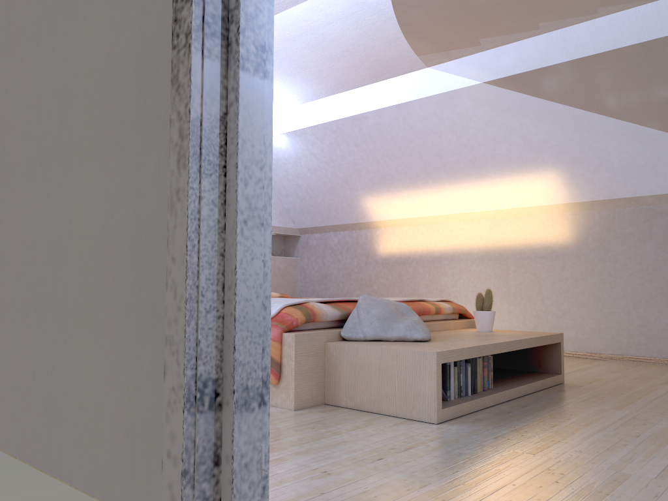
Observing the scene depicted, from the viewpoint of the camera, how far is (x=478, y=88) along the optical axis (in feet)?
15.2

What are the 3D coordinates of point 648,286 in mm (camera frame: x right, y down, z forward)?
(2470, 280, 4549)

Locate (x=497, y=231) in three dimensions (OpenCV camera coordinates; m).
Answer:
(1.53, -0.17, 5.41)

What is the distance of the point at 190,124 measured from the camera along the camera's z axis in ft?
3.61

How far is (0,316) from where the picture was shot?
2.14 metres

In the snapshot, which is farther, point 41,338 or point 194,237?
point 41,338

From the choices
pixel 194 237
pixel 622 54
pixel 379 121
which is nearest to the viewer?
pixel 194 237

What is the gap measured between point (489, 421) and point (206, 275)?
71.9 inches

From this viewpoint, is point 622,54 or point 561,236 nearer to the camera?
point 622,54

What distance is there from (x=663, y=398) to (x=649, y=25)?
2359 mm

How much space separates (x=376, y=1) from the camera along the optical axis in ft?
12.0

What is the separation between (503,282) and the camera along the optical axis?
17.5 ft

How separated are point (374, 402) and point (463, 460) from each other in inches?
30.5

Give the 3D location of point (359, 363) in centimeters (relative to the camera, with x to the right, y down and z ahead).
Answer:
(12, 54, 274)

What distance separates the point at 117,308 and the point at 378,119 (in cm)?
412

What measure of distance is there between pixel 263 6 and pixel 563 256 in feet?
14.4

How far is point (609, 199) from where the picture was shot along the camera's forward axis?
15.5 ft

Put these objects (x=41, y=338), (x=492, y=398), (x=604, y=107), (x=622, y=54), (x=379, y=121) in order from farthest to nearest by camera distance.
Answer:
(x=379, y=121)
(x=604, y=107)
(x=622, y=54)
(x=492, y=398)
(x=41, y=338)

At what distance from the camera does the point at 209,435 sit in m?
1.10

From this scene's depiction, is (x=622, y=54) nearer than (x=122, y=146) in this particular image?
No

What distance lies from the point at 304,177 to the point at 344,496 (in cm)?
503

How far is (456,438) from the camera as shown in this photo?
222 cm

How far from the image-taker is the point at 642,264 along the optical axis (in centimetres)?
458
